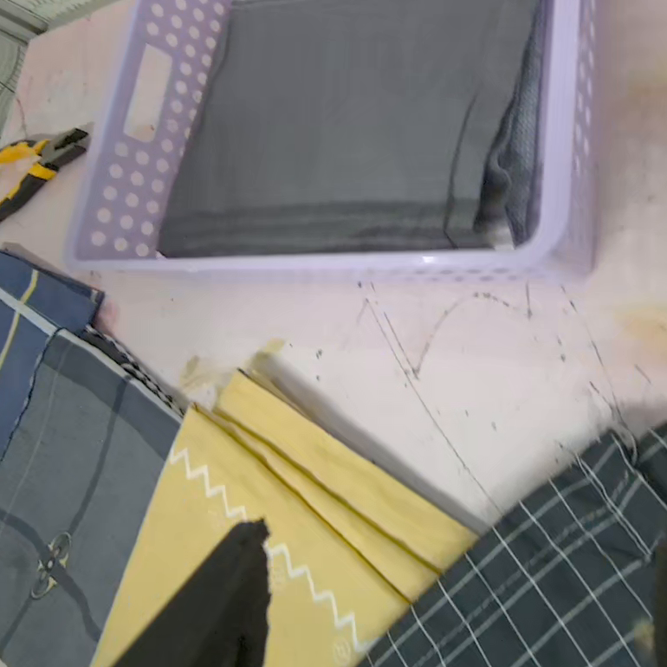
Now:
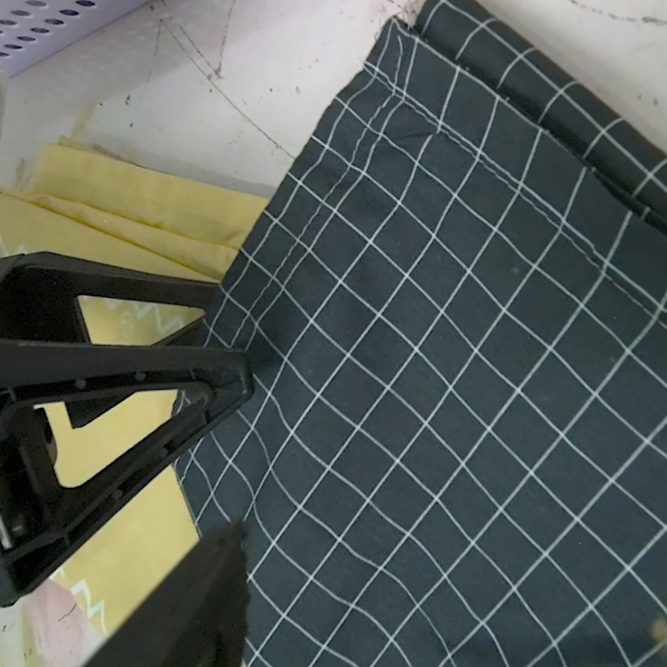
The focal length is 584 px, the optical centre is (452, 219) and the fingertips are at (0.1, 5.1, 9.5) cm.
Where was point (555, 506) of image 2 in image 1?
out of view
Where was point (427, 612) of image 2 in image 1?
out of view
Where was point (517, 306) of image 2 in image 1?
out of view
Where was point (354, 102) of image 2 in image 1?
[568, 495]
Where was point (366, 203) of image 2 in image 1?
[563, 585]
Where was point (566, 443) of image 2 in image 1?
out of view
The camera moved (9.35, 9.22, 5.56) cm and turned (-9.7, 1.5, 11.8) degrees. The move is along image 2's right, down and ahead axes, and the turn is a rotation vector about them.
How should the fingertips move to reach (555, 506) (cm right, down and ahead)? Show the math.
Same point in image 1: out of view, so can't triangulate
Depth ≈ 17.8 cm
Right of the camera ≈ 3.1 cm
Down from the camera ≈ 8.2 cm
From the fingertips = (right, down, depth) - fingertips = (3.1, 8.2, 17.8) - (0.1, 5.1, 9.5) = (3.0, 3.1, 8.3) cm
Is that point where the fingertips would close? no
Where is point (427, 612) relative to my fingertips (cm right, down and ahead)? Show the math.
Same point in image 1: out of view, so can't triangulate
Depth ≈ 19.8 cm
Right of the camera ≈ -0.8 cm
Down from the camera ≈ 12.5 cm
From the fingertips = (right, down, depth) - fingertips = (-0.8, 12.5, 19.8) - (0.1, 5.1, 9.5) = (-0.9, 7.4, 10.3) cm
Is that point where the fingertips would close? no
